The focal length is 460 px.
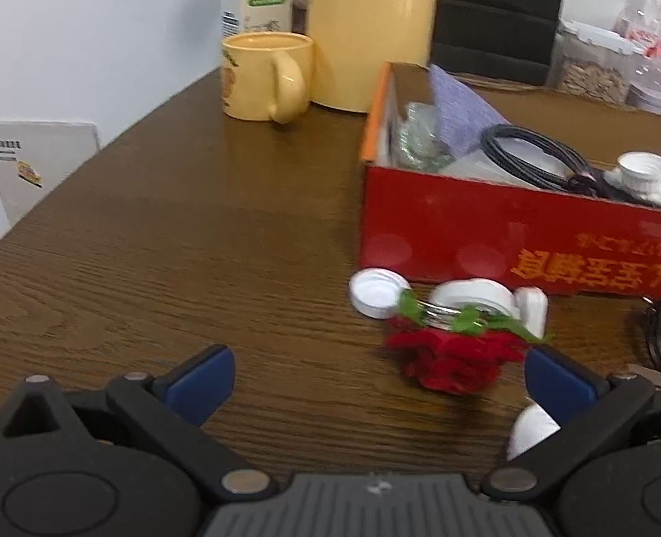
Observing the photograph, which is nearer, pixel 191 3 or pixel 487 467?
pixel 487 467

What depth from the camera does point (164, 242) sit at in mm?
285

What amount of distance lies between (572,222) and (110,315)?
25.3 centimetres

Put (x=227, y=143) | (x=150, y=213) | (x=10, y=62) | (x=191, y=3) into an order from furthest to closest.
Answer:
(x=10, y=62) → (x=191, y=3) → (x=227, y=143) → (x=150, y=213)

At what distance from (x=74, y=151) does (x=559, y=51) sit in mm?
964

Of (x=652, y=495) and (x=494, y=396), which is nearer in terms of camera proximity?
(x=652, y=495)

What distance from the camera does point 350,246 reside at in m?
0.287

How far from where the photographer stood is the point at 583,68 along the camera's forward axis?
493 millimetres

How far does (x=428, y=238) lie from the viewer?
23.6 centimetres

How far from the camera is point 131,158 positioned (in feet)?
1.236

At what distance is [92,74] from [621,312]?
94.6cm

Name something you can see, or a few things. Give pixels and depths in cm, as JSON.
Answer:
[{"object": "white cap", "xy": [378, 292], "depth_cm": 23.8}, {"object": "red fabric rose", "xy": [455, 356], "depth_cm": 17.5}]

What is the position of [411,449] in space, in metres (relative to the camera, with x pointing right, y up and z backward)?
(0.032, -0.076, -0.179)

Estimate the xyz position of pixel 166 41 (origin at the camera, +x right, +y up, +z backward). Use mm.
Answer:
(-305, 396, -710)

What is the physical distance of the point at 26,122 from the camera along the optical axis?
862 mm

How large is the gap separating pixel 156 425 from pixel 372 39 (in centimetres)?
43.6

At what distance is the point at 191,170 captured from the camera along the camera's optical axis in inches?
14.16

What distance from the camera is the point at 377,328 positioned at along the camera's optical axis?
0.764 ft
